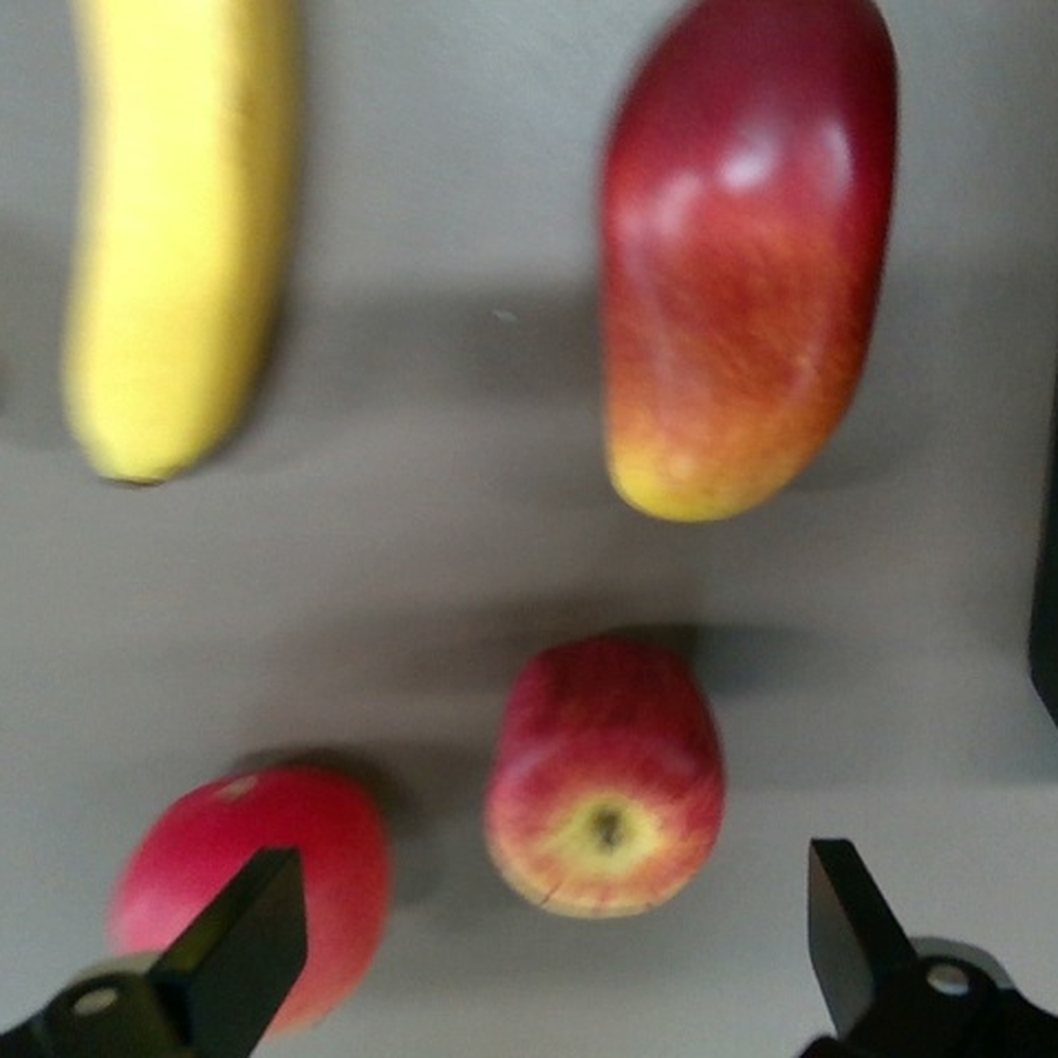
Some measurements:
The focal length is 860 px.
[request] To help someone find the apple, should I tell them to look left of the plain red fruit at (344, 856) in the image?
[reply] no
[request] Which one, the plain red fruit at (344, 856) or the apple, is not the rightmost of the two?
[reply] the plain red fruit
